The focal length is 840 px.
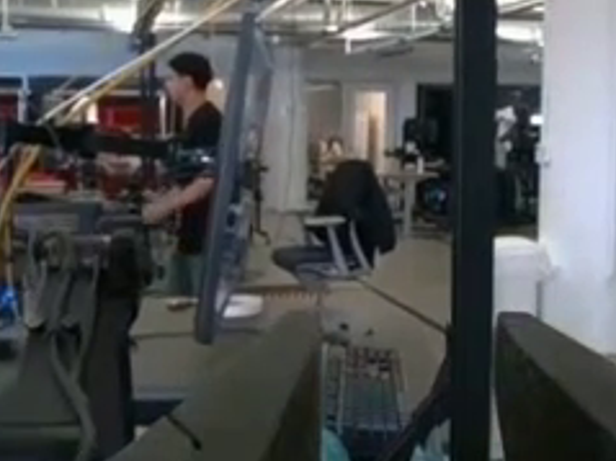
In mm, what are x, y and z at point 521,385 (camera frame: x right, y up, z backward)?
(23, -17, -91)

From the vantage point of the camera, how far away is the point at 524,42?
534.8 cm

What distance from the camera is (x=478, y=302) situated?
0.82 meters

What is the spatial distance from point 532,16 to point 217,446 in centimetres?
563.3

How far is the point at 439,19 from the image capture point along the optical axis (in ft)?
17.46

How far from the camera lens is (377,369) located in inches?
53.72

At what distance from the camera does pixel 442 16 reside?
5310 mm

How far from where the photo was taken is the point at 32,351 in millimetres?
569

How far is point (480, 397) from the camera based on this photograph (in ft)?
2.71

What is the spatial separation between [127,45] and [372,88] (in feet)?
5.87

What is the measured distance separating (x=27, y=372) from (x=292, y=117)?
502.0 cm

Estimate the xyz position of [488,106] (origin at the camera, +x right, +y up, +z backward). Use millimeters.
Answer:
(176, 121, -805)

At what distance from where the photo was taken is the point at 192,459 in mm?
68

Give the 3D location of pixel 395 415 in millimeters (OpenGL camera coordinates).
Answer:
(124, -261, -1184)

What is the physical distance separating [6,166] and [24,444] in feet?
2.81

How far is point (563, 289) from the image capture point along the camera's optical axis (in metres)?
4.41
